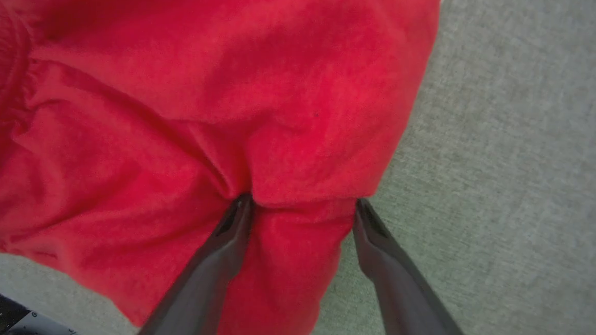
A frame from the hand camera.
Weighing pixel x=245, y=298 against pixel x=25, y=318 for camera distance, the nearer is pixel x=245, y=298.
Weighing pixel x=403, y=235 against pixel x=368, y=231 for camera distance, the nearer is pixel x=368, y=231.
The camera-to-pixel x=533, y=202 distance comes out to 103 millimeters.
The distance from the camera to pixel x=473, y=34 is 99 millimeters.
